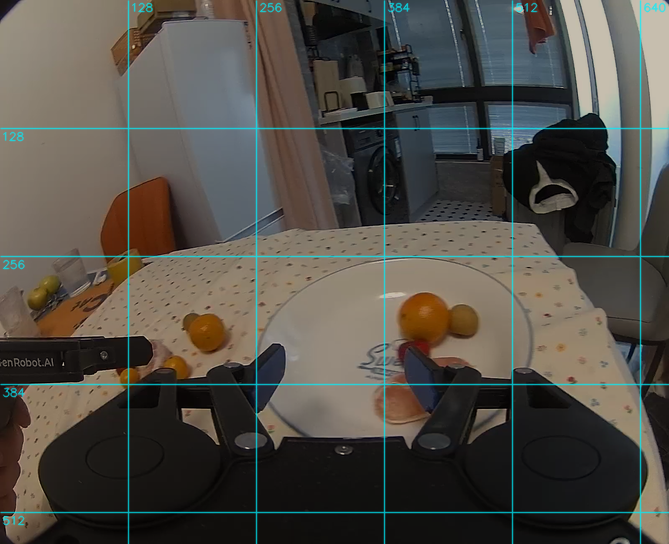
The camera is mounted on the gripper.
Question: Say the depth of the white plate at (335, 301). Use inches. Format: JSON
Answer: {"value_in": 11.7}

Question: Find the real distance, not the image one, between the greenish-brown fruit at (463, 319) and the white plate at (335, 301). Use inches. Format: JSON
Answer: {"value_in": 4.8}

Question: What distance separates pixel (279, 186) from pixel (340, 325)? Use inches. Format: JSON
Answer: {"value_in": 42.2}

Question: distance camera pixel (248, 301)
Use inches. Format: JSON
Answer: {"value_in": 14.7}

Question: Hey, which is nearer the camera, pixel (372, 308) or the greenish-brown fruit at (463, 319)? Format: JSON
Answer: {"value": "greenish-brown fruit at (463, 319)"}

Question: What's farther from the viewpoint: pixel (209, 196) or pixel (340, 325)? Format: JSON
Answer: {"value": "pixel (209, 196)"}

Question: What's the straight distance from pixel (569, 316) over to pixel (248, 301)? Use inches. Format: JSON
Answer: {"value_in": 14.1}

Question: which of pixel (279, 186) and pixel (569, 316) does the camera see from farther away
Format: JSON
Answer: {"value": "pixel (279, 186)"}

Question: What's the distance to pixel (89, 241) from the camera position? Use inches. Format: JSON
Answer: {"value_in": 40.9}

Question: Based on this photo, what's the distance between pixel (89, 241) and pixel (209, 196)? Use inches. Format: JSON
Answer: {"value_in": 26.9}

